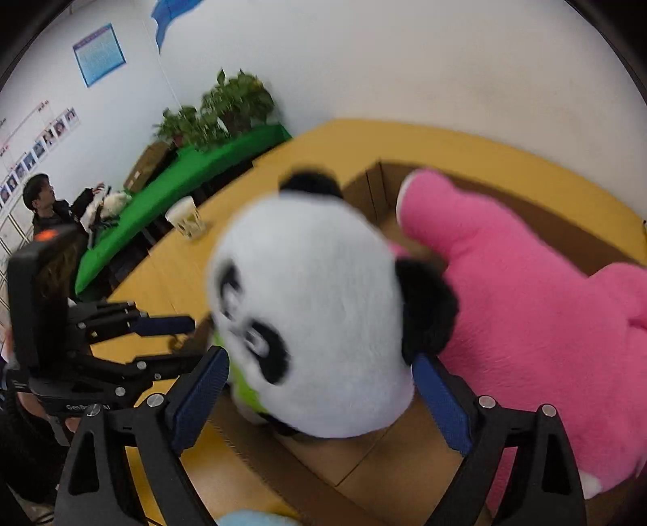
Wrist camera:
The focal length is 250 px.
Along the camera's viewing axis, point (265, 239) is 4.5 inches out.
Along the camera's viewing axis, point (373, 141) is 21.7 inches out.
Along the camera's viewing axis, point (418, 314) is 4.2 inches out.
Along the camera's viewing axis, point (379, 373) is 4.4 inches out.
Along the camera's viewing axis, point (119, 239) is 28.3 inches out.
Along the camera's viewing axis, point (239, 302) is 4.9 inches out.
